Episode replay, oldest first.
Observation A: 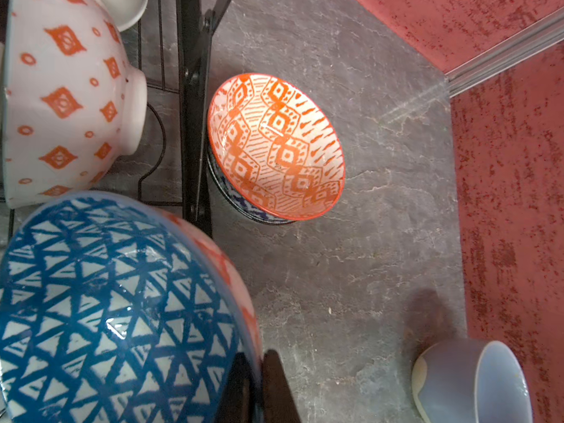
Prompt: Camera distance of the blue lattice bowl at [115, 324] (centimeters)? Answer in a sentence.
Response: From the lens, the blue lattice bowl at [115, 324] is about 13.7 cm away.

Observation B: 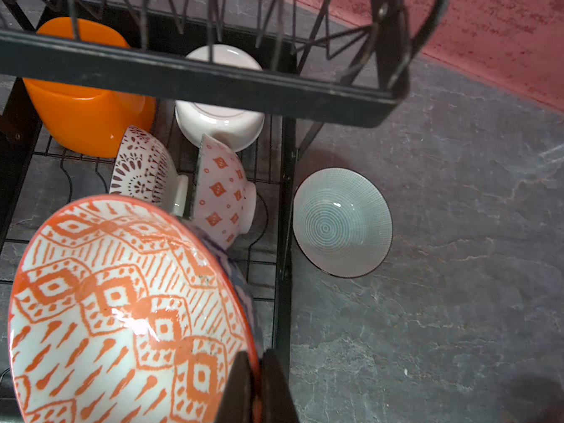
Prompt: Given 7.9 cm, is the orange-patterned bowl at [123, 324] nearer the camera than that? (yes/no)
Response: no

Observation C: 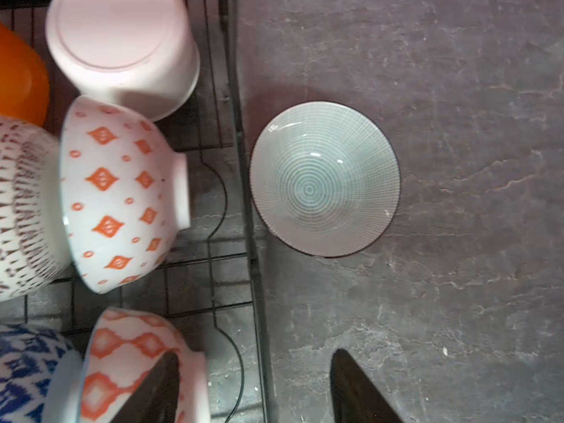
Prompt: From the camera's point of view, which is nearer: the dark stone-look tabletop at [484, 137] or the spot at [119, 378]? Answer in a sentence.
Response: Looking at the dark stone-look tabletop at [484, 137] and the spot at [119, 378], what sits nearer the lens is the spot at [119, 378].

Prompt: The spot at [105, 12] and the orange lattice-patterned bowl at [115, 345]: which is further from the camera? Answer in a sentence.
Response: Between the spot at [105, 12] and the orange lattice-patterned bowl at [115, 345], the greater distance from the camera belongs to the spot at [105, 12].

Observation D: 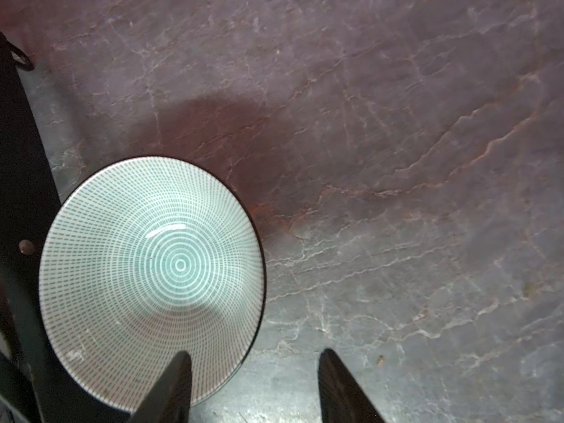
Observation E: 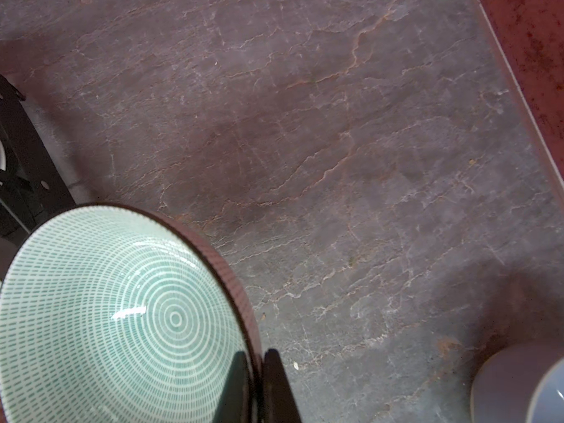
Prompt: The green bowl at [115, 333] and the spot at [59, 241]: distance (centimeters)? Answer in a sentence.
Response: The spot at [59, 241] lies at a distance from the green bowl at [115, 333] of about 5.2 cm.

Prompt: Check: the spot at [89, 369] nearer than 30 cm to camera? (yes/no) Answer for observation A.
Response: yes

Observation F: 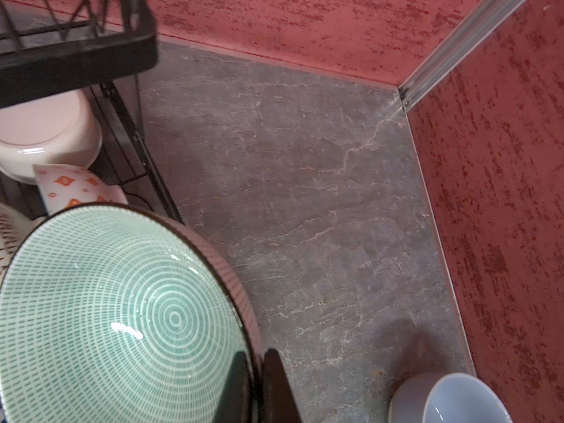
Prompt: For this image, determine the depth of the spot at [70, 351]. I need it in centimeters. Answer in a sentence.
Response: Seen from the camera, the spot at [70, 351] lies at a depth of 11.9 cm.

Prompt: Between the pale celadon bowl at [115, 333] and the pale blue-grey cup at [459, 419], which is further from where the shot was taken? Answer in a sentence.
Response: For the pale blue-grey cup at [459, 419] versus the pale celadon bowl at [115, 333], the deeper object is the pale blue-grey cup.

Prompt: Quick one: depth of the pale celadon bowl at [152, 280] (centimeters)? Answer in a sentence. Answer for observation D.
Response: The depth at the pale celadon bowl at [152, 280] is 16.3 cm.

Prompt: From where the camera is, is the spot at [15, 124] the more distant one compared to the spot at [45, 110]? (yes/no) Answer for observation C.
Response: no

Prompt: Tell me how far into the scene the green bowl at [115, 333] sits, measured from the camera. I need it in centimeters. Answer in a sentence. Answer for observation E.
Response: Along the camera's viewing axis, the green bowl at [115, 333] is 12.9 cm out.

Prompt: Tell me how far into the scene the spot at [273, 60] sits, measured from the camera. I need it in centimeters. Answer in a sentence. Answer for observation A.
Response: The range from the camera to the spot at [273, 60] is 32.7 cm.

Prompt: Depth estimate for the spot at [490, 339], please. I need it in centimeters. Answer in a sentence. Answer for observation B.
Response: The spot at [490, 339] appears at a camera distance of 37.8 cm.

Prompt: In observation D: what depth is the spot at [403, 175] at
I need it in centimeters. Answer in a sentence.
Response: Relative to the camera, the spot at [403, 175] sits at a depth of 18.6 cm.

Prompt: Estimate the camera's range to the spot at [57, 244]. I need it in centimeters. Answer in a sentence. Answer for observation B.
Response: The spot at [57, 244] is at a depth of 11.5 cm.

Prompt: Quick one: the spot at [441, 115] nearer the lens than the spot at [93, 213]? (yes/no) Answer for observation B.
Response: no

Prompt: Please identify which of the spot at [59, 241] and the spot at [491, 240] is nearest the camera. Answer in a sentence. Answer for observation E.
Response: Checking the spot at [59, 241] against the spot at [491, 240], the one with less depth is the spot at [59, 241].

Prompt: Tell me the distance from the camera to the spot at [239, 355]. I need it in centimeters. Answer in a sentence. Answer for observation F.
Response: As far as I can tell, the spot at [239, 355] is 8.8 cm from the camera.

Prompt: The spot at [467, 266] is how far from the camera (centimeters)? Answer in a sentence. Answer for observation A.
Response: Looking through the camera, the spot at [467, 266] is about 53.4 cm away.

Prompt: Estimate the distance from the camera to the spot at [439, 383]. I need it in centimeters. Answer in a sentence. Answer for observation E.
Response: The range from the camera to the spot at [439, 383] is 25.4 cm.

